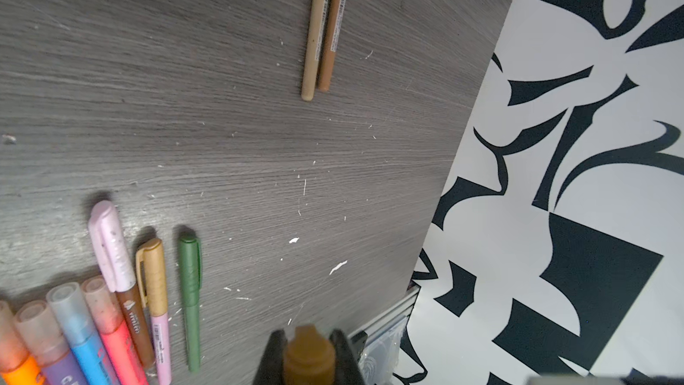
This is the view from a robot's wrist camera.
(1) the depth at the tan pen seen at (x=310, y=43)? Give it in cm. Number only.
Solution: 22.6
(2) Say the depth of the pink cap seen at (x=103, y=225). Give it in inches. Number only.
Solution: 6.5
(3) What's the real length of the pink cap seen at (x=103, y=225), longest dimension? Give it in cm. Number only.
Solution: 5.8
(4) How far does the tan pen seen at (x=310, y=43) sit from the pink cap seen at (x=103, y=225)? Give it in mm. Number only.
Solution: 183
